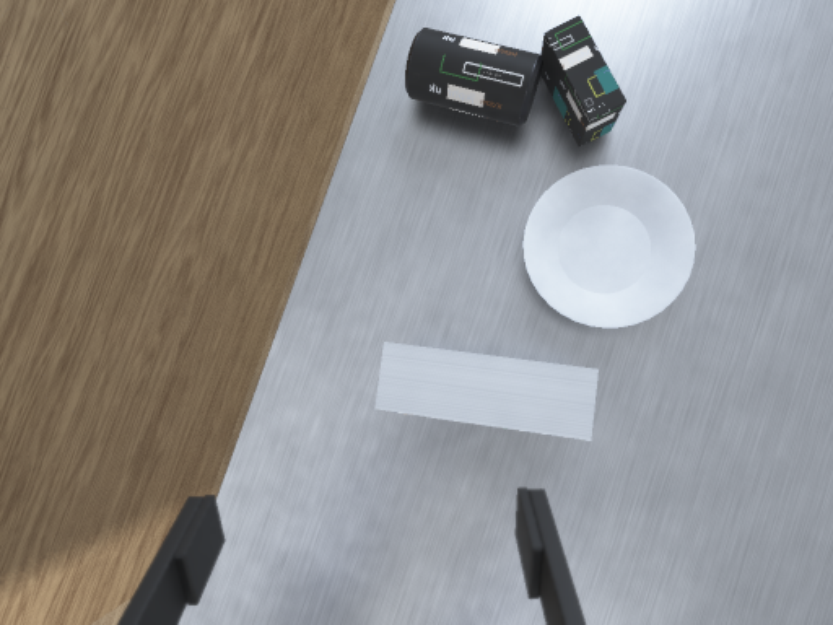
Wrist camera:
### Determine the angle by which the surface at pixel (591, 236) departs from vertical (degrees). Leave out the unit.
90

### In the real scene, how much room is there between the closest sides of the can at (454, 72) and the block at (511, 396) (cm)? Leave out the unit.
22.6

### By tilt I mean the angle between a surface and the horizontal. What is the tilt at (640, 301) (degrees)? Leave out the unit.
29

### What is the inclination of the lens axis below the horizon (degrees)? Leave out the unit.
81

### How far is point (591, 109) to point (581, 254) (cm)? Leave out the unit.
13.3

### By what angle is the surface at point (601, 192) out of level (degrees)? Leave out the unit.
28

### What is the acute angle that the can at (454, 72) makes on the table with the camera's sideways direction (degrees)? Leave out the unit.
18

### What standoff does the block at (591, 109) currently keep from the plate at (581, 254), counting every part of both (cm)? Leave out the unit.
2.9

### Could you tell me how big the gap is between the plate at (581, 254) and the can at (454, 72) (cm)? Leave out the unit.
6.6

